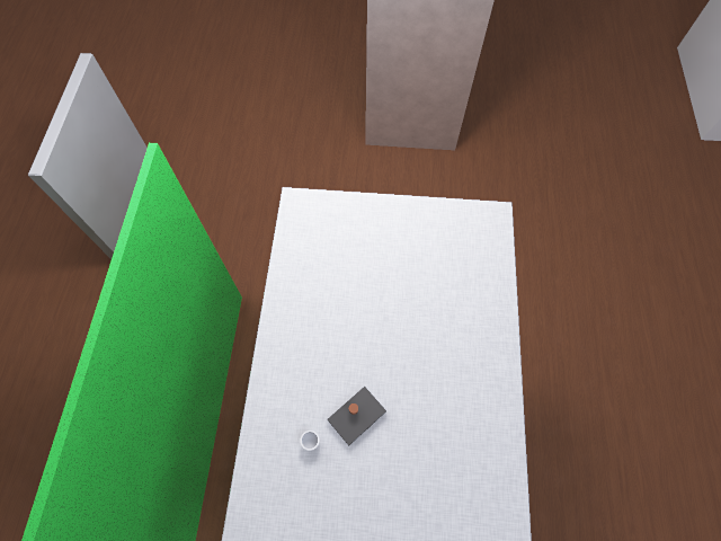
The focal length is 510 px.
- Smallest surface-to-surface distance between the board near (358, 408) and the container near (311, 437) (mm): 33
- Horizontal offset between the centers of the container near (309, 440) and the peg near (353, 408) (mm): 106
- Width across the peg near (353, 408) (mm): 19
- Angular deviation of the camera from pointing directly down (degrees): 25
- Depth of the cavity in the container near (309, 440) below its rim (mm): 16
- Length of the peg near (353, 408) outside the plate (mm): 16
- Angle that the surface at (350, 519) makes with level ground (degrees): 0
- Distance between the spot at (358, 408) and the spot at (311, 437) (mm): 111
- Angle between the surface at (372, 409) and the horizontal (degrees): 0
